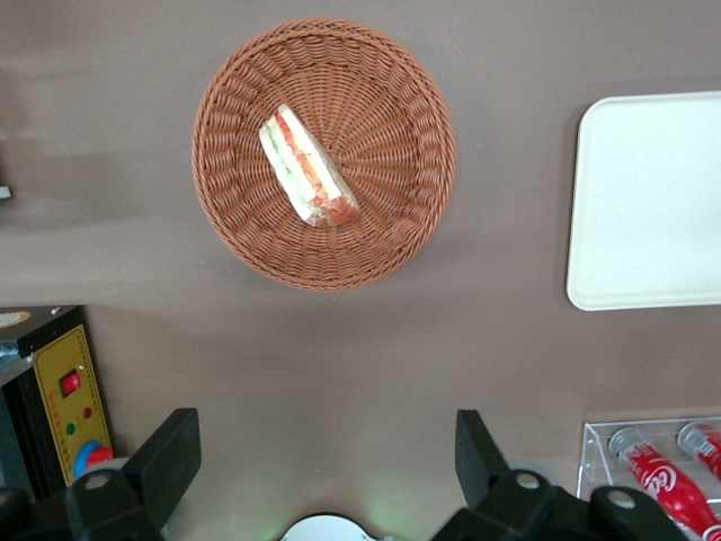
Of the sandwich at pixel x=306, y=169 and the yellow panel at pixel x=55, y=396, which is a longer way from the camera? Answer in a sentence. I'd go with the yellow panel.
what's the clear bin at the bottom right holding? Red soda bottles
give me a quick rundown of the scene A grey tabletop seen from above, with a wrapped sandwich in a round woven basket and an empty white tray off to the right. A black machine with a yellow control panel is at the lower left, and a clear container with red bottles is at the lower right. Black gripper fingers show along the bottom edge.
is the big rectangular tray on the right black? No, it's white.
